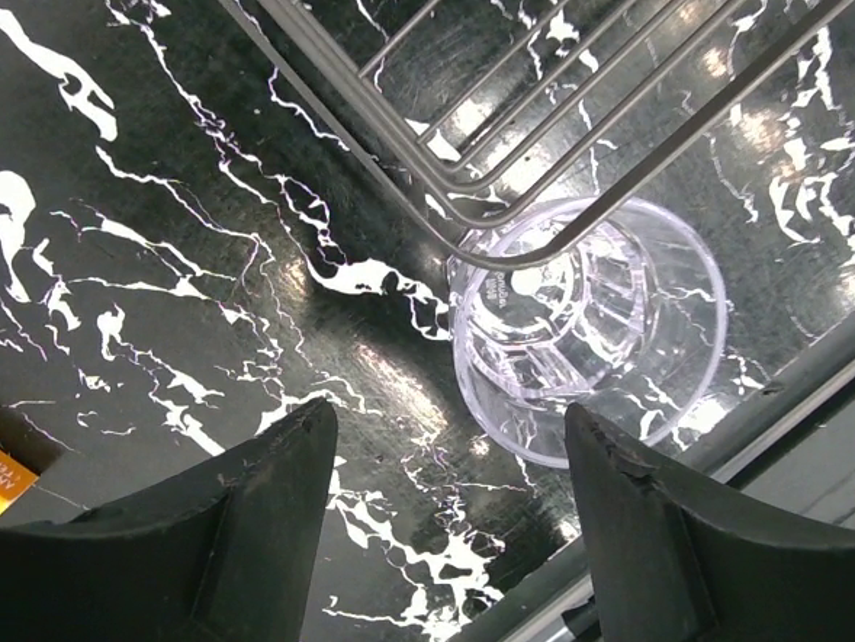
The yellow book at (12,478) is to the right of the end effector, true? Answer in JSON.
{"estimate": false}
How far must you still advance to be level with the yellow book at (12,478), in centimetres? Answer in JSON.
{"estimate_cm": 2.2}
